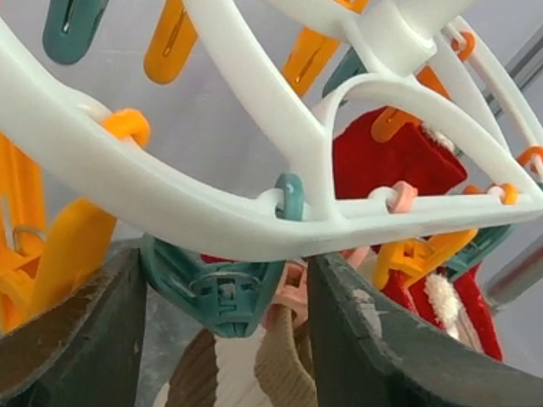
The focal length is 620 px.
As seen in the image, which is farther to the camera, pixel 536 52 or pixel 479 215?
pixel 536 52

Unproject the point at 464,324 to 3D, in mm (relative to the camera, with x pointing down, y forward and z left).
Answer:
(52, 274, -83)

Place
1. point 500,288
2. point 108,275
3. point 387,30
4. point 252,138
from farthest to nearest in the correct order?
point 252,138
point 500,288
point 387,30
point 108,275

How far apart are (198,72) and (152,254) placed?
44.5 centimetres

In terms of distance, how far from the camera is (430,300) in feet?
0.861

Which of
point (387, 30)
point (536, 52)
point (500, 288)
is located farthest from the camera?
point (536, 52)

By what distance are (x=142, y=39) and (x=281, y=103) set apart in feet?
1.285

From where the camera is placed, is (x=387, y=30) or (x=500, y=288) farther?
(x=500, y=288)

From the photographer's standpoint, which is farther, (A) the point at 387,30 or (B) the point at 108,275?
(A) the point at 387,30

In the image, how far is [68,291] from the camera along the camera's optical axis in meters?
0.128

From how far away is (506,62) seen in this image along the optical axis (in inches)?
30.21

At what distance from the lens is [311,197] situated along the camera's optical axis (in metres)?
0.136

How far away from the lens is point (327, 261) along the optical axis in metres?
0.130

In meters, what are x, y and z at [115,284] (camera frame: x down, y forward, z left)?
(0.015, 0.114, 0.029)

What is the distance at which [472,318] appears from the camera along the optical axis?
0.285m

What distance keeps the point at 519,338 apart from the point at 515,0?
42.3 cm

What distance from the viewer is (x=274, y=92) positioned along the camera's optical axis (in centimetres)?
13.7

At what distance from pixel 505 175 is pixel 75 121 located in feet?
0.531

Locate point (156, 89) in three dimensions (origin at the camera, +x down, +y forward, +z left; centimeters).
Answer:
(-10.3, 55.1, 10.4)

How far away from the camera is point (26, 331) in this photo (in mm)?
91

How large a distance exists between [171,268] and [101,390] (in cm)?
4.8

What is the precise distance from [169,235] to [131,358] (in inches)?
0.97

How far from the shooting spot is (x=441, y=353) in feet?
0.280
